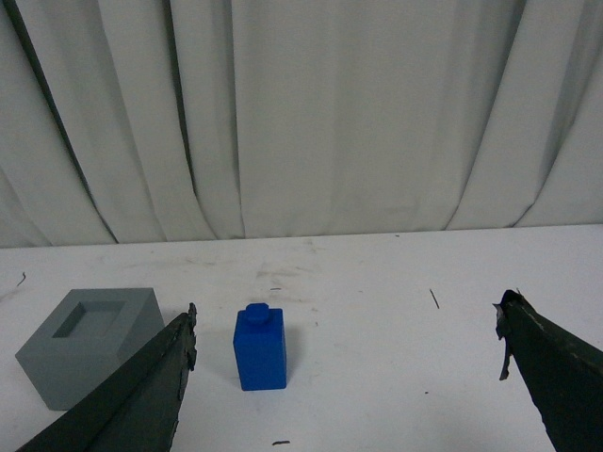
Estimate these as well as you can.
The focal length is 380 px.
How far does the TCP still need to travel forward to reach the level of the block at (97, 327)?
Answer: 194mm
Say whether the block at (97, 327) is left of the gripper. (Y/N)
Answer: Y
